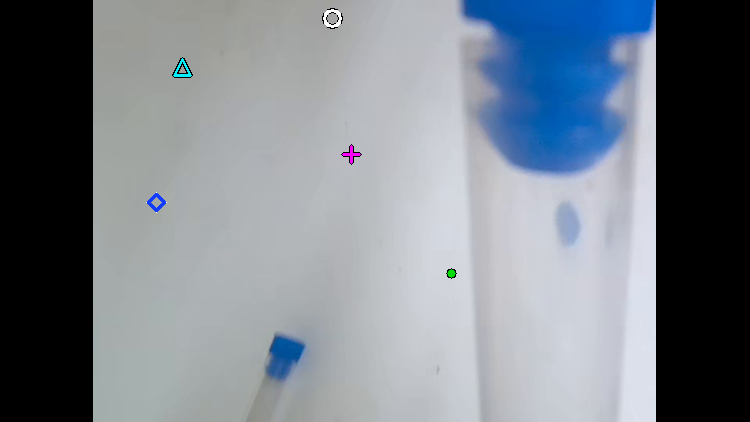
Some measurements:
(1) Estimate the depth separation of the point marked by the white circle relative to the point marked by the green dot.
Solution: about 11.1 cm
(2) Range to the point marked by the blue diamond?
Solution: about 39.7 cm
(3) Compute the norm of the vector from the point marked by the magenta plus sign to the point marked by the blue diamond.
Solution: about 13.0 cm
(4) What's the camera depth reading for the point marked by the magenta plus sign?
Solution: about 35.0 cm
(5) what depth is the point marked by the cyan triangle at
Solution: about 43.8 cm
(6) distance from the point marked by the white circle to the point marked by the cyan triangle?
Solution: about 11.0 cm
